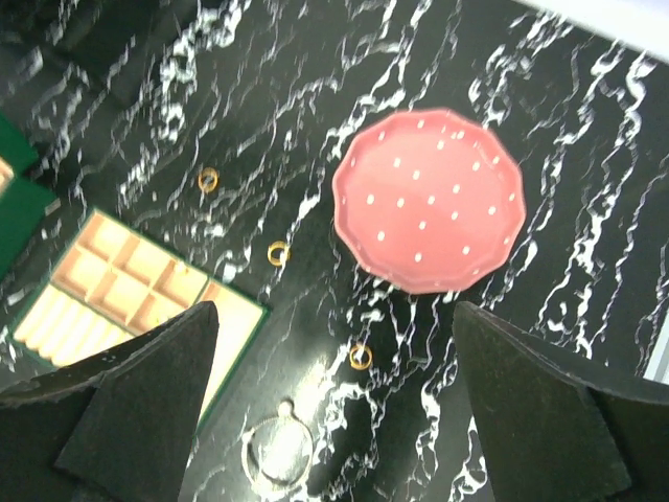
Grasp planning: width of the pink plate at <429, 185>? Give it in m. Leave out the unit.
0.191

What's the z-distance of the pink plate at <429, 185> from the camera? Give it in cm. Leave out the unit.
43.6

